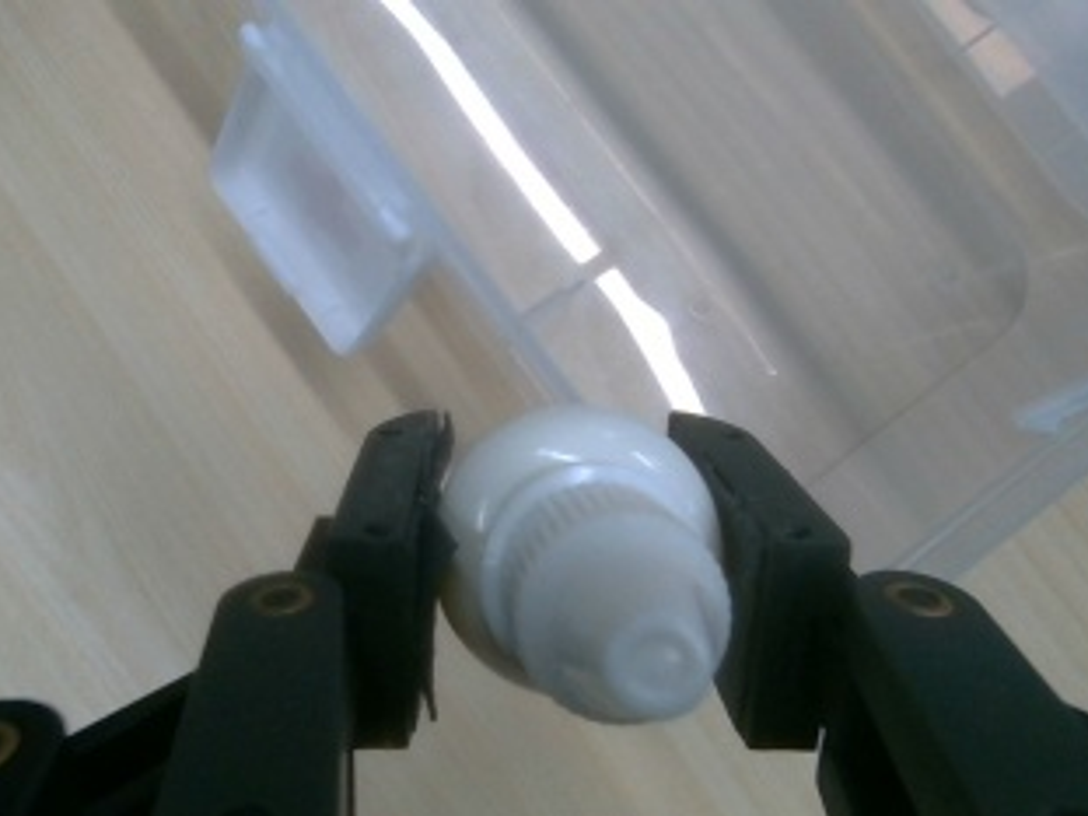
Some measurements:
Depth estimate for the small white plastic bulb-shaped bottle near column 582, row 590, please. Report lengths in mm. approx. 68 mm
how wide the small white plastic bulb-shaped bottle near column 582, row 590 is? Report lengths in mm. approx. 28 mm
